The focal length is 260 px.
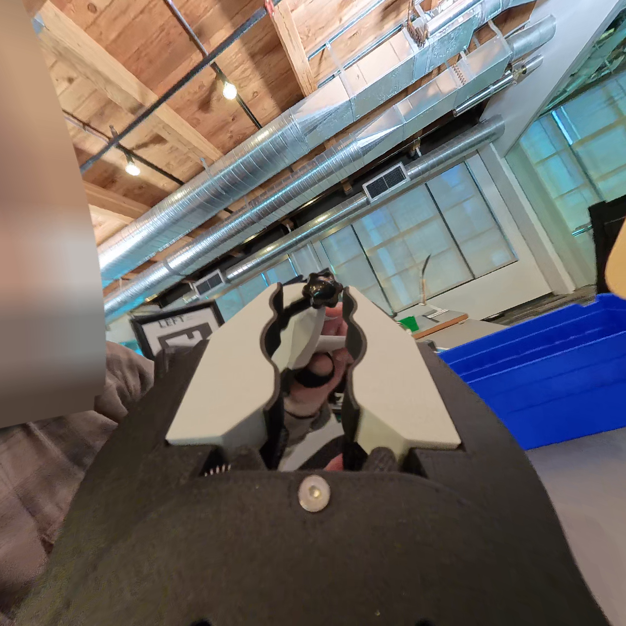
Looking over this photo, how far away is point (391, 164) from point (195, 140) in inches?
128.68

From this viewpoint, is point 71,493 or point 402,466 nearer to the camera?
point 402,466

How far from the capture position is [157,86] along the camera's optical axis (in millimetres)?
2265

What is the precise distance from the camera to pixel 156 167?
9.702ft

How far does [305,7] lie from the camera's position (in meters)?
2.162

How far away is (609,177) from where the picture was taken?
412.6 centimetres

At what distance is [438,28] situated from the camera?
209.9 cm

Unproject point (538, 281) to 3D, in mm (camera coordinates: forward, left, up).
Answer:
(4391, -3764, 521)

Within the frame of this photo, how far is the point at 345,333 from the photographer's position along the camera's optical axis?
0.231 metres

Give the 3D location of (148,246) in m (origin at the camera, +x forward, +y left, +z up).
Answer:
(3.255, 2.043, 0.826)

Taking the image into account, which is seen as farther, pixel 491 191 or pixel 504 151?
pixel 491 191

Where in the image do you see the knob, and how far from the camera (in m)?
(320, 294), 0.147 m

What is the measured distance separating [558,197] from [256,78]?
4885 mm

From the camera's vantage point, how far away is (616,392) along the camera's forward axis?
28.7 cm

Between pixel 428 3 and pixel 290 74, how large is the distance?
1.317 metres

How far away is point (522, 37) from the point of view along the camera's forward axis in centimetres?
266.5

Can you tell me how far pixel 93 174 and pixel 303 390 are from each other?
3708 millimetres

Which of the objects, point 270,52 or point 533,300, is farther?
point 533,300
